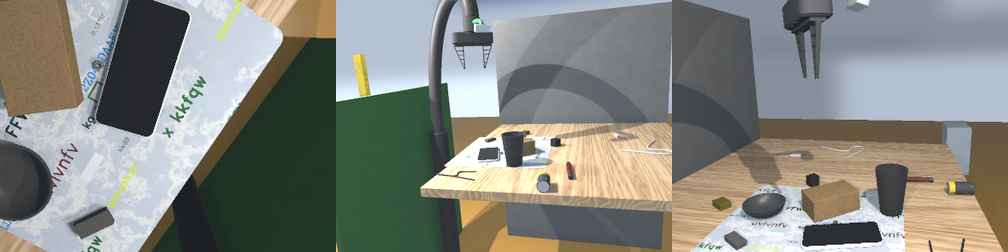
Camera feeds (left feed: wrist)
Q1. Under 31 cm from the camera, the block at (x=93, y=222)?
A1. No

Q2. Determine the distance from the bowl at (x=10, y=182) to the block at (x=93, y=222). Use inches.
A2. 4.5

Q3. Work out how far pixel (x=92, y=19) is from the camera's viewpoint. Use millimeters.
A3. 400

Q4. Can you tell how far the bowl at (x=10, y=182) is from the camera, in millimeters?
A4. 436

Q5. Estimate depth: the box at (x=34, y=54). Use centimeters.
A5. 35.7

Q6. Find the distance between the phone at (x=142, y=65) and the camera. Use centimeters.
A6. 40.8

